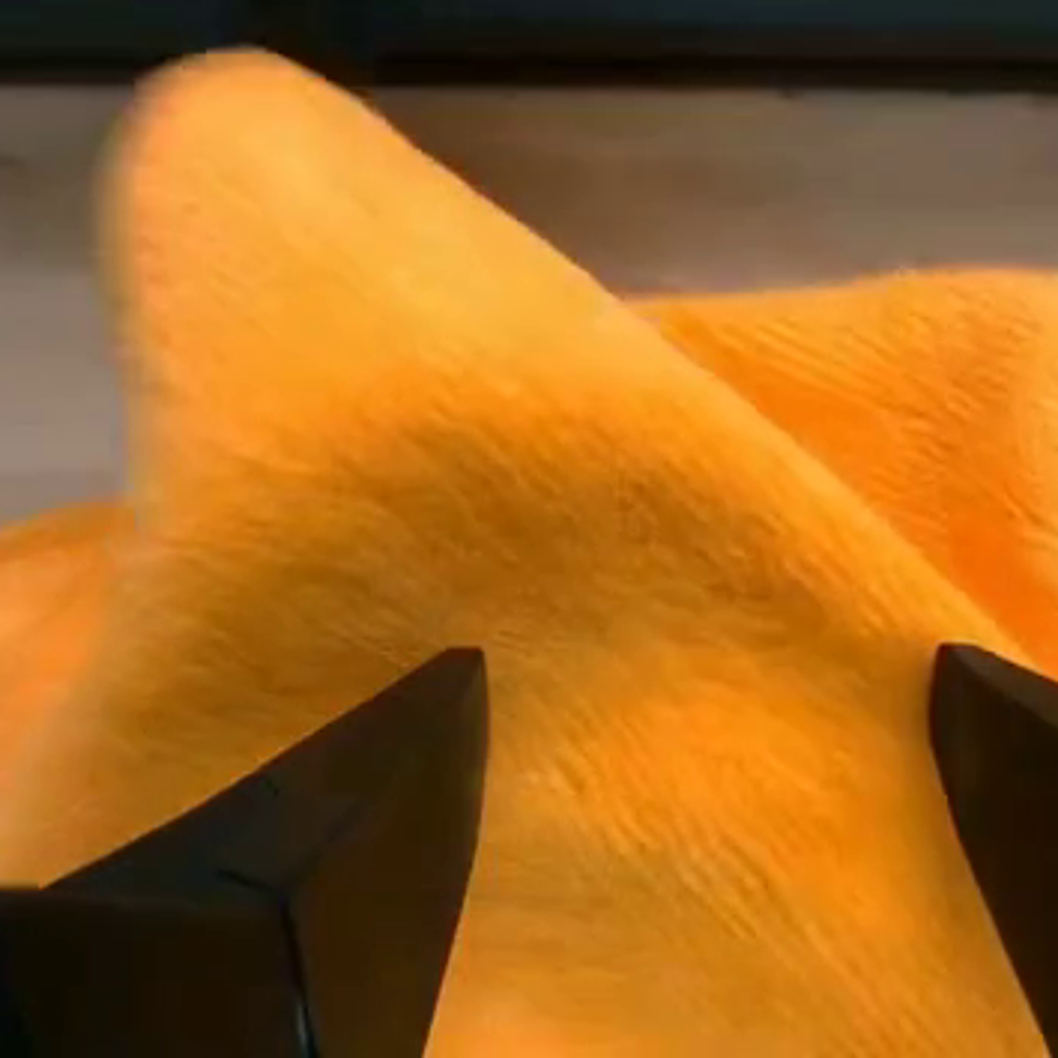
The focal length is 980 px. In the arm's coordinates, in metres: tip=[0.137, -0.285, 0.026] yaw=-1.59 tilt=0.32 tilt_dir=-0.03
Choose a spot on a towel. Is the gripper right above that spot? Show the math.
Towel: at (703, 500)
Where the gripper would land: (721, 680)
Gap right in the image: about -0.003 m
Gap up in the image: about 0.021 m
Image right, in the arm's axes = (cos(yaw), sin(yaw)) = (cos(-1.59), sin(-1.59)) = (-0.019, -1.000)
Image up, in the arm's axes = (-sin(yaw), cos(yaw)) = (1.000, -0.019)
Move = gap right * image right + gap up * image up = -0.003 * (-0.019, -1.000) + 0.021 * (1.000, -0.019) = (0.021, 0.003) m
New position = tip + move = (0.137, -0.285) + (0.021, 0.003) = (0.158, -0.282) m
Distance to move = sqrt(0.021^2 + 0.003^2) = 0.021 m
Lined up (within 0.02 m)? 0.021 >= 0.02, so no
